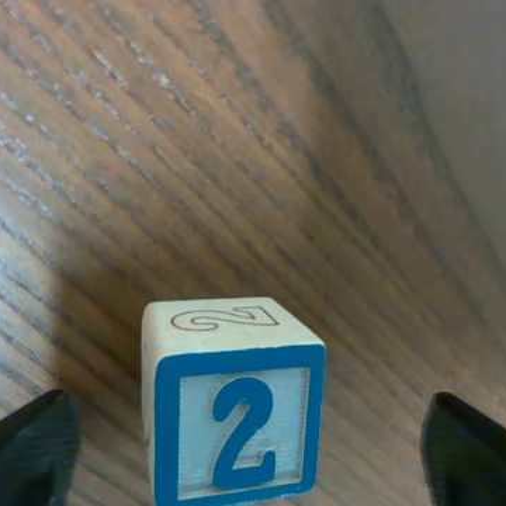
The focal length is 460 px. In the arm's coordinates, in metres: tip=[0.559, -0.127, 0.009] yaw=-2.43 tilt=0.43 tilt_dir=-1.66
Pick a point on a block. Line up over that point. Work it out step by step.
Block: at (232, 353)
Where the gripper would land: (242, 415)
Error right in the picture ~ -0.007 m
Error up in the picture ~ 0.021 m
Picture right, in the arm's axes = (cos(yaw), sin(yaw)) = (cos(-2.43), sin(-2.43)) = (-0.757, -0.653)
Picture up, in the arm's axes = (-sin(yaw), cos(yaw)) = (0.653, -0.757)
Move = error right * picture right + error up * picture up = -0.007 * (-0.757, -0.653) + 0.021 * (0.653, -0.757) = (0.019, -0.011) m
Target = tip + move = (0.559, -0.127) + (0.019, -0.011) = (0.578, -0.138) m
Distance to move = sqrt(0.019**2 + (-0.011)**2) = 0.022 m
Lined up already (within 0.02 m)? 0.022 >= 0.02, so no
